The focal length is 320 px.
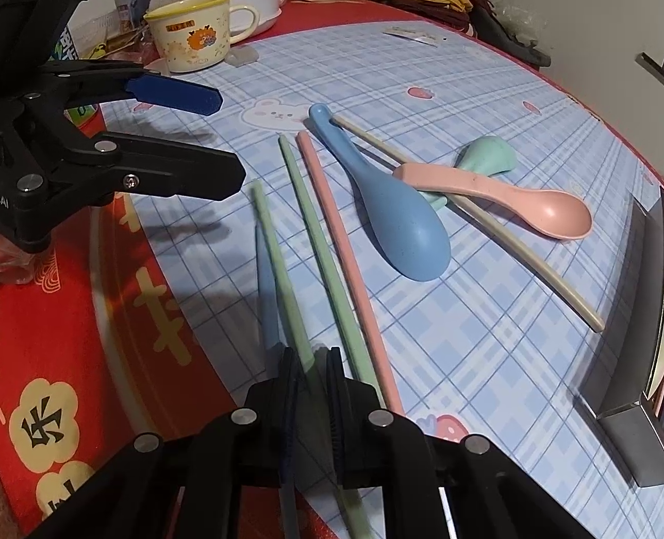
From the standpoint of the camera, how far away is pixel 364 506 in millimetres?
99

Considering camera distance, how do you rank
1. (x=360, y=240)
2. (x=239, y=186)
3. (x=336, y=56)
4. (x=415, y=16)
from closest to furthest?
(x=239, y=186) → (x=360, y=240) → (x=336, y=56) → (x=415, y=16)

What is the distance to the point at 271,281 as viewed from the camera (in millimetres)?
150

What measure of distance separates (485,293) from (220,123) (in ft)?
0.731

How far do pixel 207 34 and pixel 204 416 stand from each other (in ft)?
1.135

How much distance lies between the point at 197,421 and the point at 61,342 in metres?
0.094

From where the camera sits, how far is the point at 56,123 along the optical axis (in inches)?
2.37

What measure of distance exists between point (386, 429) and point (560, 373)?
121 mm

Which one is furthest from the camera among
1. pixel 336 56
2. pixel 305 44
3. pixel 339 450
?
pixel 305 44

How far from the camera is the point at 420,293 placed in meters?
0.151

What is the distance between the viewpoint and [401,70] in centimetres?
29.6

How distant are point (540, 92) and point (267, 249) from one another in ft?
1.488

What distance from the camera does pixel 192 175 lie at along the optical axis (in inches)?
3.70

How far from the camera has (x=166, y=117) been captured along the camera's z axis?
0.758ft

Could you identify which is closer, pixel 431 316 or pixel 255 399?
pixel 255 399

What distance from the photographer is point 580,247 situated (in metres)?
0.177

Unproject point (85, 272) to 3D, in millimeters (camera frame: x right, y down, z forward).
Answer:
(-145, 1, 146)

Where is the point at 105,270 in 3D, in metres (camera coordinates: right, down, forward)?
(-0.128, 0.000, 0.147)

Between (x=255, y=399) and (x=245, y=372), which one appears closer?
(x=255, y=399)

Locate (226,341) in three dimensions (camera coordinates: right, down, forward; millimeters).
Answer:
(-46, 32, 133)

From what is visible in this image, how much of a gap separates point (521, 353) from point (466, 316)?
0.036 metres

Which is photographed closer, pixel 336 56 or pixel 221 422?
pixel 221 422

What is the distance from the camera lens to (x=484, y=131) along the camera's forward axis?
241 mm
